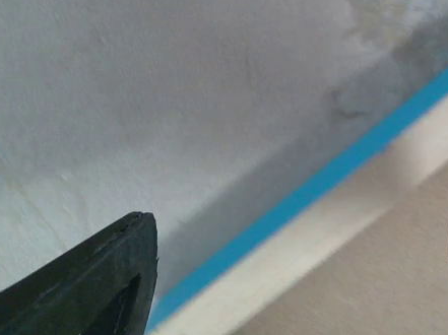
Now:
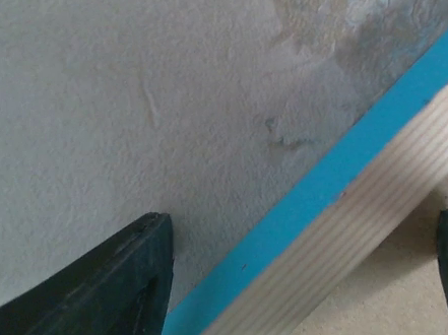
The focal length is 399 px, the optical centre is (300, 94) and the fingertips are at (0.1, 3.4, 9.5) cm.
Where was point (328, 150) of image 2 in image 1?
[377, 123]
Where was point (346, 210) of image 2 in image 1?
[378, 170]
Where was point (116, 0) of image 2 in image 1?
out of view
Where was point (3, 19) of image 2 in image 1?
out of view
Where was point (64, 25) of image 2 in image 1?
[200, 4]
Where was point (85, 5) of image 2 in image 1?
out of view
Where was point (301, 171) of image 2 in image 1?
[354, 136]
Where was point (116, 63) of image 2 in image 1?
[231, 35]
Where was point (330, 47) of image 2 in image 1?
[388, 43]
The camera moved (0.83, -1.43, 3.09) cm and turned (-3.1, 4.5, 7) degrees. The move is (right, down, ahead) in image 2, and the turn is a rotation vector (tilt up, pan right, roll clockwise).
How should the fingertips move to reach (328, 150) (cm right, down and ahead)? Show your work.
Same point in image 1: (377, 123)
Lens distortion: small
Without the rotation = (377, 123) rotated by (3.1, -4.5, -7) degrees = (346, 94)
Disparity in y = 94 − 150 = -56 px
Pixels from centre = 94 − 94 = 0 px
Depth = (focal length × move down − pixels from centre × move ahead) / disparity = (399 × (-1.43) − 0 × 3.09) / (-56) = (-570.57 − 0) / (-56) = -570.57 / (-56) = 10.2 cm
Right of the camera = (x − centre x) × depth / focal length = (328 − 300) × 10.2 / 399 = 0.7 cm
Down from the camera = (y − centre y) × depth / focal length = (150 − 94) × 10.2 / 399 = 1.4 cm
From the fingertips = (right, down, depth) − fingertips = (0.7, 1.4, 10.2) − (0.1, 3.4, 9.5) = (0.6, -2.0, 0.7) cm
Between the fingers? maybe
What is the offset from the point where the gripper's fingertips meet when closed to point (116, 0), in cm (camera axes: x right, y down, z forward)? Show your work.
Same point in image 1: out of view, so can't triangulate
Depth ≈ 8.6 cm
Right of the camera = (x − centre x) × depth / focal length = (116 − 300) × 8.6 / 399 = -4.0 cm
Down from the camera = (y − centre y) × depth / focal length = (0 − 94) × 8.6 / 399 = -2.0 cm
From the fingertips = (right, down, depth) − fingertips = (-4.0, -2.0, 8.6) − (0.1, 3.4, 9.5) = (-4.1, -5.4, -0.9) cm
Between the fingers? no
